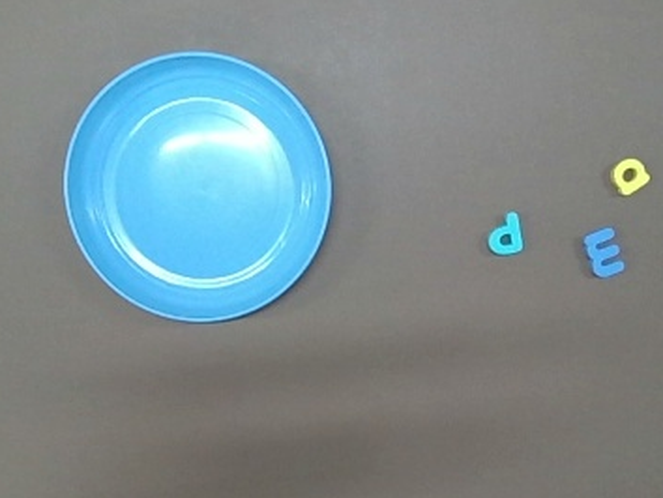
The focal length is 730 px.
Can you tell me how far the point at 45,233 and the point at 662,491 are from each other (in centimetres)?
54.3

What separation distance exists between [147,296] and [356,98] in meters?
0.220

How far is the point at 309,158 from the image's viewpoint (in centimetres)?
55.0

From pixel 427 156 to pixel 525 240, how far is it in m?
0.101

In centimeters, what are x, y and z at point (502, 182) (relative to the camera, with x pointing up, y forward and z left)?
(5.1, 57.0, -13.2)

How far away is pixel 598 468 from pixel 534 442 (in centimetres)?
5.9

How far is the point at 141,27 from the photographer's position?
0.553 meters

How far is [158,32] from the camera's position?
1.815 feet

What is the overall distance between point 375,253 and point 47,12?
12.06 inches

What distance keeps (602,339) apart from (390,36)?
0.290 meters

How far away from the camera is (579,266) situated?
1.894 feet

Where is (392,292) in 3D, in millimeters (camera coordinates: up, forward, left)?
(-35, 574, -48)

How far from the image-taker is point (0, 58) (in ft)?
1.806

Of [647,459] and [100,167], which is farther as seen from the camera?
[647,459]

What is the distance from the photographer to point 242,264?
22.18 inches

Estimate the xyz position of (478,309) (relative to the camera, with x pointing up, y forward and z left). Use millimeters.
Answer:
(-49, 577, -116)

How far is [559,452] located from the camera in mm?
588

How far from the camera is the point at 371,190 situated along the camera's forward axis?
567 mm

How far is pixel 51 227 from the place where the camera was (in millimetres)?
561
